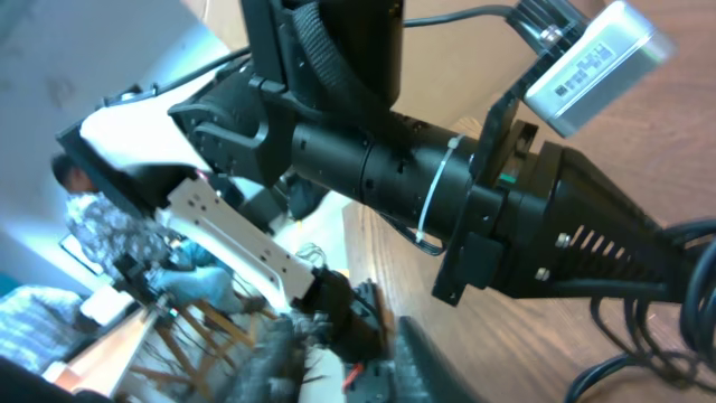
### depth from camera for the spot at pixel (33, 317)
Answer in millimetres. Roughly is fine. Tell me briefly.
2457 millimeters or so.

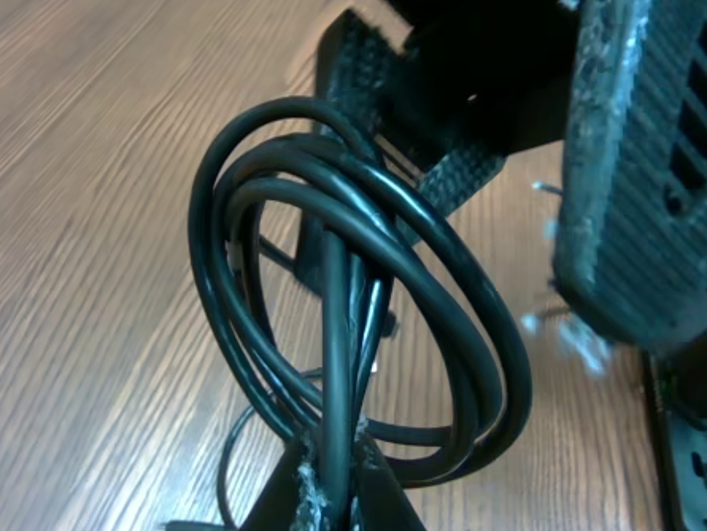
### depth from camera for the spot at pixel (312, 325)
Answer in millimetres. Roughly is fine. Tell me briefly.
396 millimeters or so.

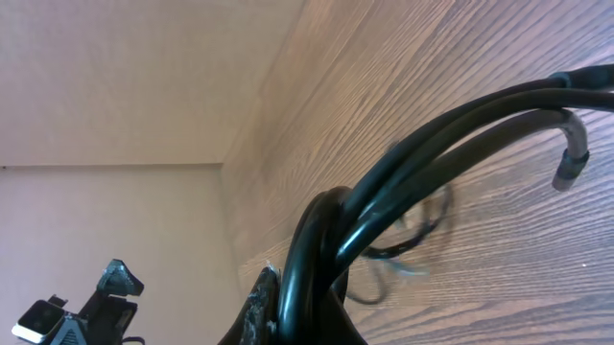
### depth from camera for the spot at pixel (158, 73)
Answer in millimetres. Roughly is fine. Tell me briefly.
661 millimeters or so.

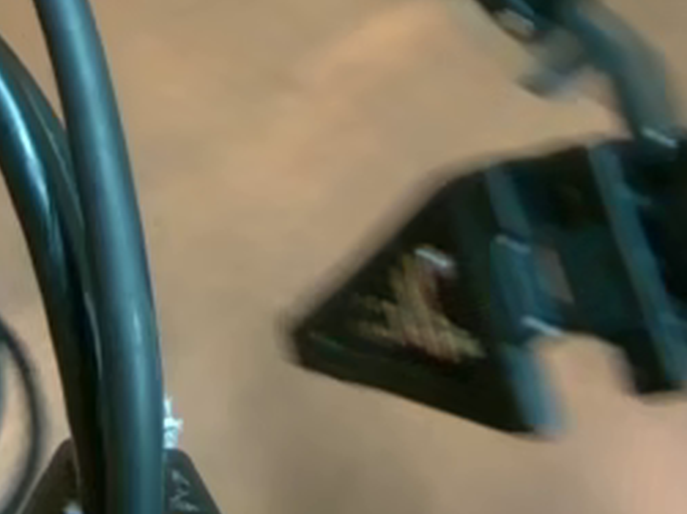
### depth from camera for the spot at pixel (132, 64)
Answer in millimetres. Roughly is fine. Tell me briefly.
596 millimeters or so.

